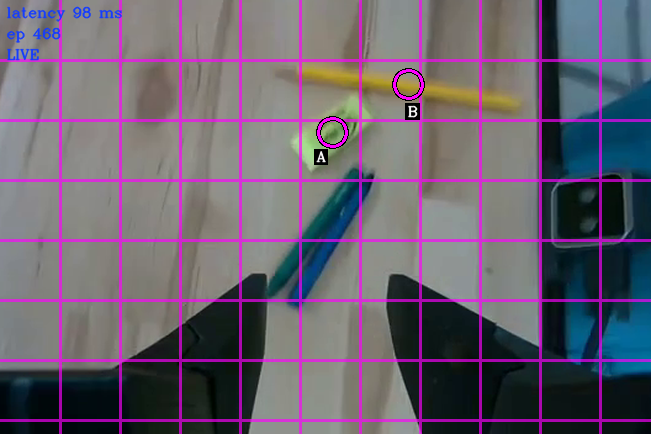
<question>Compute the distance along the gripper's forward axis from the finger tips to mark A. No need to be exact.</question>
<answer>About 131 millimeters, forward only.</answer>
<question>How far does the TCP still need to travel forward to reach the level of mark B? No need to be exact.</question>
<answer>Mark B is 163 millimeters ahead.</answer>
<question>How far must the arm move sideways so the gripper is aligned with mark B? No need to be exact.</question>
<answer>Roughly 58 millimeters right.</answer>
